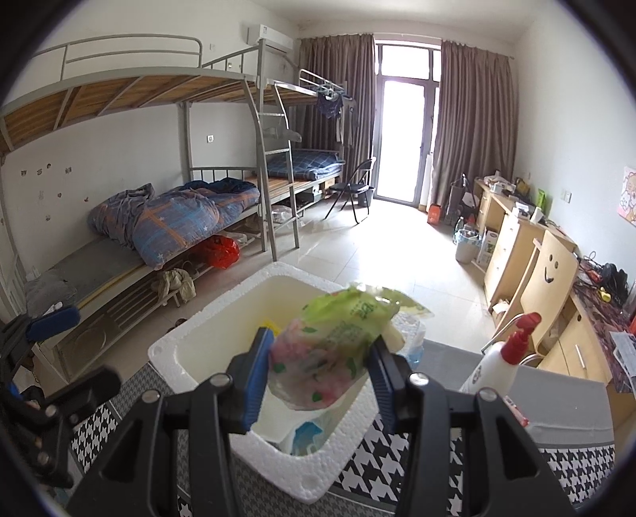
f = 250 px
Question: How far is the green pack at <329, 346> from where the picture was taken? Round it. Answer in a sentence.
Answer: The depth at the green pack at <329, 346> is 0.1 m.

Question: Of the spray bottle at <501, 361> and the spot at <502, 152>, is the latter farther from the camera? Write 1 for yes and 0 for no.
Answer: 1

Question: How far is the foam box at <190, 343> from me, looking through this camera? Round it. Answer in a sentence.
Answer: From the lens, the foam box at <190, 343> is about 0.2 m away.

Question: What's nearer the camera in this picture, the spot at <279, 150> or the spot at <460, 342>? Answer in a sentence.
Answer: Between the spot at <279, 150> and the spot at <460, 342>, the one that comes first in depth is the spot at <460, 342>.

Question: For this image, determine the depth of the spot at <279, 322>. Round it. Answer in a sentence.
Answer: The distance from the camera to the spot at <279, 322> is 0.3 m.

